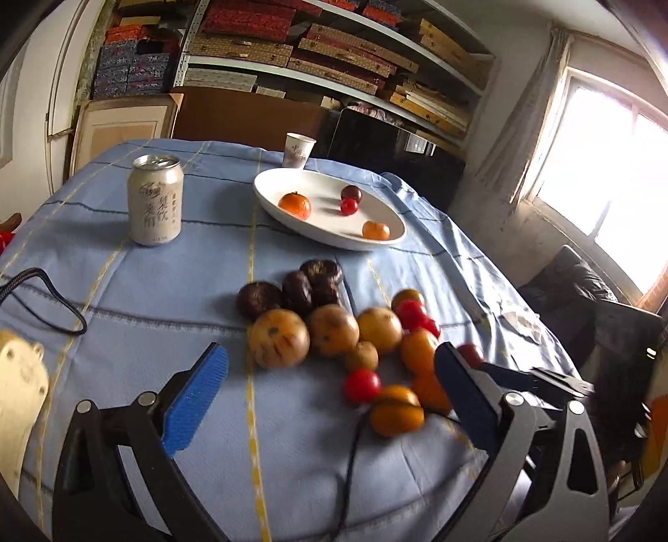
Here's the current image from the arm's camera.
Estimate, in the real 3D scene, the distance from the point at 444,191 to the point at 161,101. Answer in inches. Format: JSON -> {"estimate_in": 72.5}
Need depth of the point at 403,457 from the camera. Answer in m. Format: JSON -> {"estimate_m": 0.143}
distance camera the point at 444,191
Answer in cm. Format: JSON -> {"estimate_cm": 161.0}
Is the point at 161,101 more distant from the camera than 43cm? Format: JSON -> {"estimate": true}
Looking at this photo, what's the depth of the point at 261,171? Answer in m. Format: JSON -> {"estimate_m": 0.516}
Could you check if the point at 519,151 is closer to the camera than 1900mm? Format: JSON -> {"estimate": true}
